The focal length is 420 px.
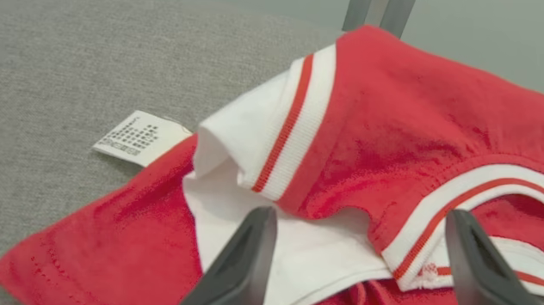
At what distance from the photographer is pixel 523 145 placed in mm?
188

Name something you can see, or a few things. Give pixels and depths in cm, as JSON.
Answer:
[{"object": "garment", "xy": [485, 162], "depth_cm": 17.6}, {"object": "white sleeve", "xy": [304, 247], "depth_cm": 15.0}]

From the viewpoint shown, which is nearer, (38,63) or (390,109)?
(390,109)

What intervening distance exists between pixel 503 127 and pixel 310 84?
3.99 inches

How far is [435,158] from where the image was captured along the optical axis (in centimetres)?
16.8

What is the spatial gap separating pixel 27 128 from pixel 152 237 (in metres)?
0.079

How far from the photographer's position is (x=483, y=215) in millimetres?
173

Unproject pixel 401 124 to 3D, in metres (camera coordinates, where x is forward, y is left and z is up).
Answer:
(0.158, -0.050, 0.011)

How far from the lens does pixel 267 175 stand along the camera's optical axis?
143 mm

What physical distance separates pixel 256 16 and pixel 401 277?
0.267 metres

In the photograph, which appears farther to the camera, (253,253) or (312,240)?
(312,240)

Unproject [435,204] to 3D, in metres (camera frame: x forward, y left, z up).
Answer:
(0.159, -0.065, -0.020)

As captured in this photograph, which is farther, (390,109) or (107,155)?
(107,155)

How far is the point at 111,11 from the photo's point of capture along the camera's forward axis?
0.293m

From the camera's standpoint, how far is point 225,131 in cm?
14.3

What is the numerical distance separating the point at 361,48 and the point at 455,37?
0.597 m

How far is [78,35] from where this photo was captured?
0.848 ft

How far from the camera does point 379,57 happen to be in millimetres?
169
